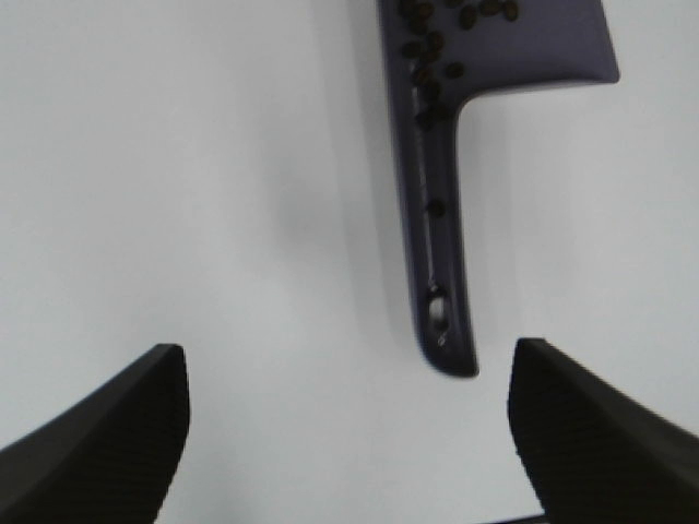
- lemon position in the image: can't see any lemon
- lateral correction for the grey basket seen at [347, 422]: grey basket not found
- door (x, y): no door in view
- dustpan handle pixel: [437, 218]
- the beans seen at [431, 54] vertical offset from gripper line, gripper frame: up: 6 centimetres
